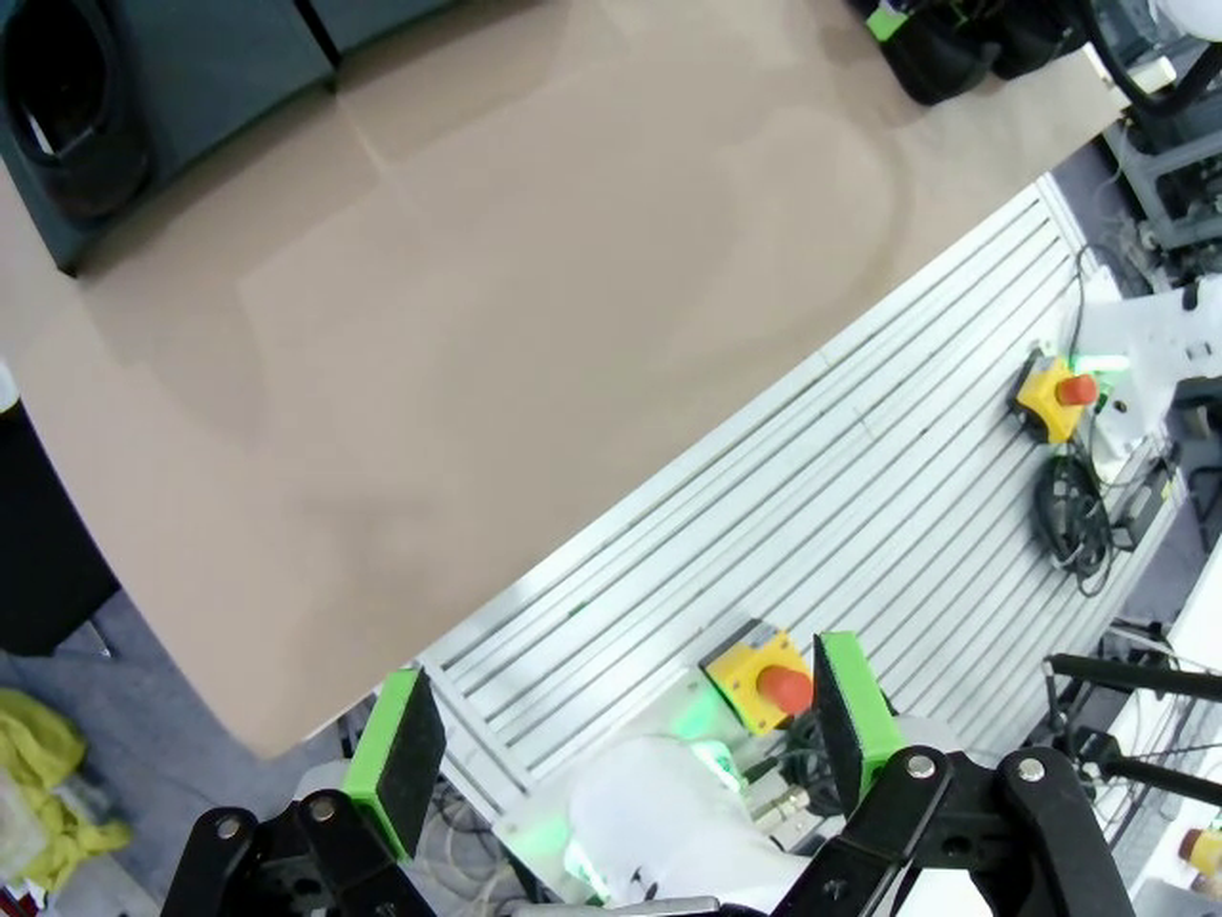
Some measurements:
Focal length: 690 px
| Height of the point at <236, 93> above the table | 66 mm. |
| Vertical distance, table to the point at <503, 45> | 0 mm. |
